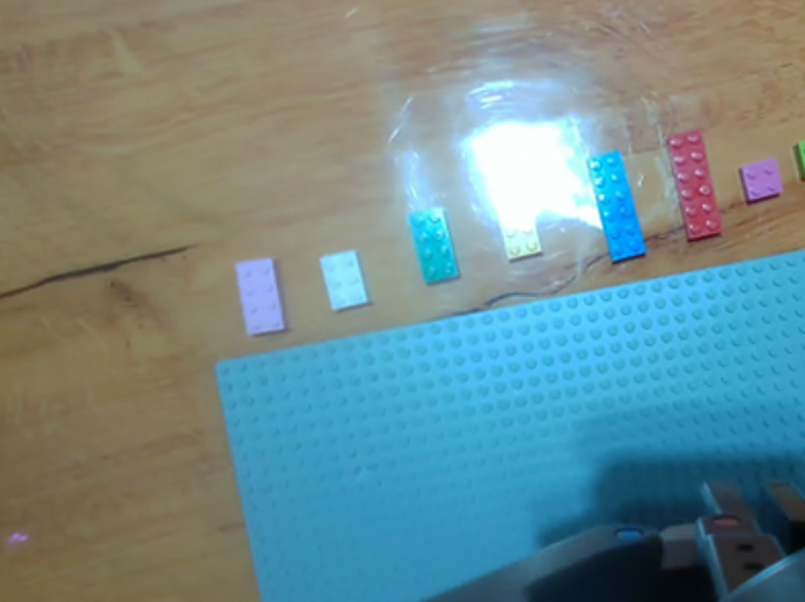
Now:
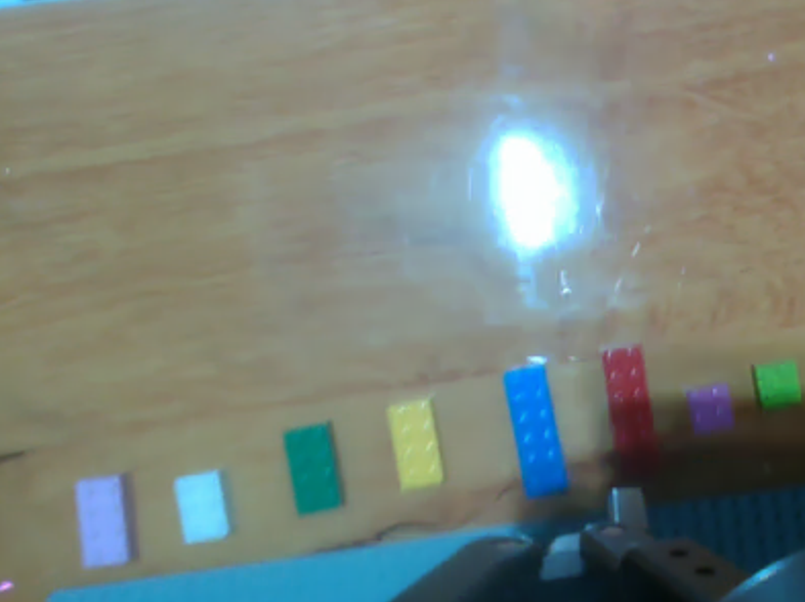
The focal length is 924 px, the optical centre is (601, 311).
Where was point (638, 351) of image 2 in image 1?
[698, 137]
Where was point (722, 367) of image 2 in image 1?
[769, 149]
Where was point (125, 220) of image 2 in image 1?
[262, 47]
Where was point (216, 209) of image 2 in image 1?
[337, 35]
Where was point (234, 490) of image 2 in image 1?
[369, 267]
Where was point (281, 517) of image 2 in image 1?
[409, 287]
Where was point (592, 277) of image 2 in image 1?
[654, 77]
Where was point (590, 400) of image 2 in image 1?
[660, 180]
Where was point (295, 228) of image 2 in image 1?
[404, 47]
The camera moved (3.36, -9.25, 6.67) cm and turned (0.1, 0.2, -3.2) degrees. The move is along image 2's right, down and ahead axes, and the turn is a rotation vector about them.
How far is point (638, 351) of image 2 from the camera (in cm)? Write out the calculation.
In image 1: (698, 137)
Lens distortion: small
Without the rotation = (698, 137) rotated by (-0.1, -0.2, 3.2) degrees = (704, 144)
Parallax in y = 144 - 351 = -207 px
Pixels from centre = 144 - 311 = -167 px
Depth = (focal length * move down - pixels from centre * move ahead) / parallax = (924 * (-9.25) - (-167) * 6.67) / (-207) = (-8547 - (-1113.89)) / (-207) = -7433.11 / (-207) = 35.9 cm
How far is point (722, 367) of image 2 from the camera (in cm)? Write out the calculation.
In image 1: (769, 149)
Lens distortion: small
Without the rotation = (769, 149) rotated by (-0.1, -0.2, 3.2) degrees = (774, 160)
Parallax in y = 160 - 367 = -207 px
Pixels from centre = 160 - 311 = -151 px
Depth = (focal length * move down - pixels from centre * move ahead) / parallax = (924 * (-9.25) - (-151) * 6.67) / (-207) = (-8547 - (-1007.17)) / (-207) = -7539.83 / (-207) = 36.4 cm
